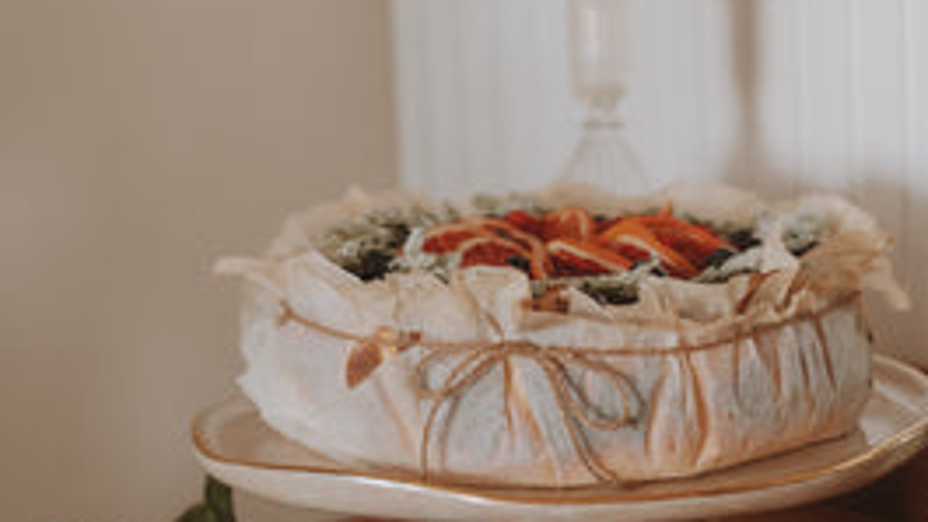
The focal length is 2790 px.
Going straight from the round cake at 562,334 to pixel 351,390 covers 0.09 metres.
Pixel 842,134 is more remote from the camera than the round cake at 562,334 by 0.35 metres.
The estimated distance from pixel 863,92 to pixel 824,64 is 0.03 metres.
Of pixel 351,390 and pixel 824,64, the one in front from the camera's view is pixel 351,390.
